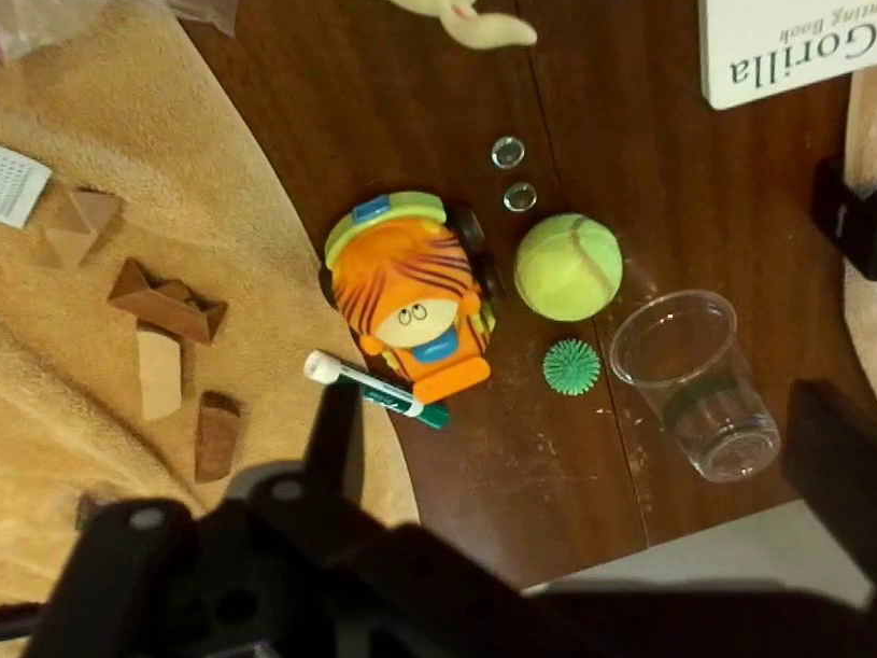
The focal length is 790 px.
the lime ball breadth: 6.1 cm
measured depth of the lime ball: 43.9 cm
